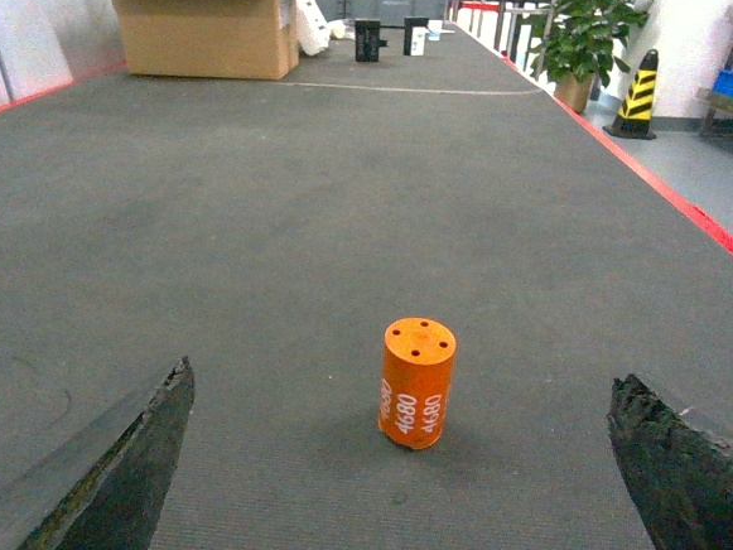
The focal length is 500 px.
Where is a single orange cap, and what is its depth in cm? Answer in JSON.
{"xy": [416, 382], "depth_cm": 30.8}
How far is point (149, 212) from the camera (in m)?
0.662
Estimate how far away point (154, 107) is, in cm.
113.5
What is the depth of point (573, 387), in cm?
39.3
